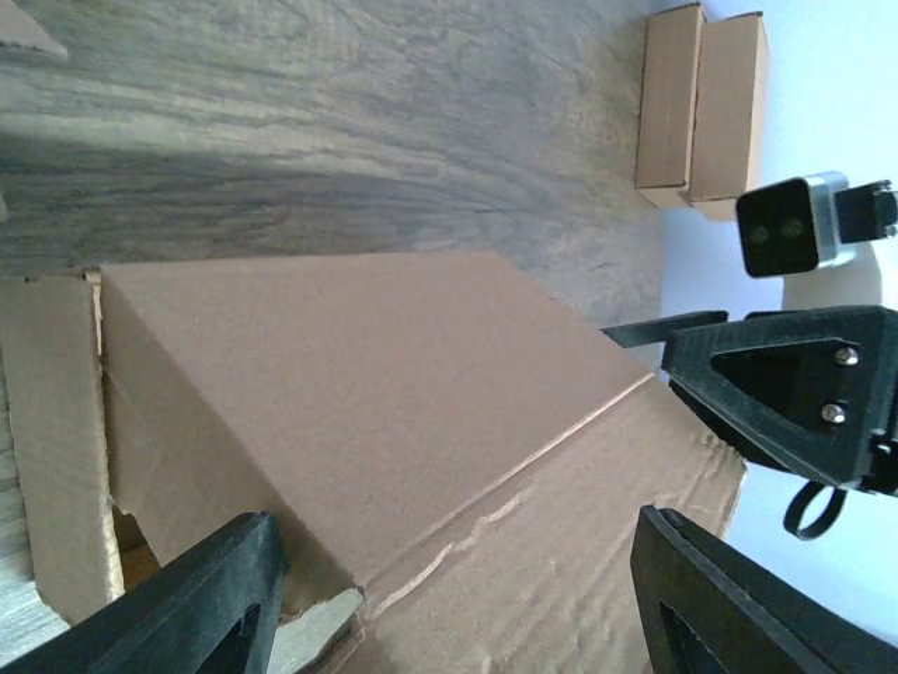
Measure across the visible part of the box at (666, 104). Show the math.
Real span ~ 5.3 cm
Edge pixels: (642, 103), (695, 107)
Apparent span = sqrt((695 - 642)**2 + (107 - 103)**2) = 53 px
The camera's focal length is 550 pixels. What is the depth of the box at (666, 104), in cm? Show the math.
Distance from the camera = focal length * real span / apparent span = 550 * 5.3 / 53 = 55.0 cm
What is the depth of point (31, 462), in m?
0.148
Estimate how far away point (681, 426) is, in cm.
19.8
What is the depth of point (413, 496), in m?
0.108
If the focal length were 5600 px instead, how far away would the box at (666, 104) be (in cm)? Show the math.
Distance from the camera = focal length * real span / apparent span = 5600 * 5.3 / 53 = 560.0 cm
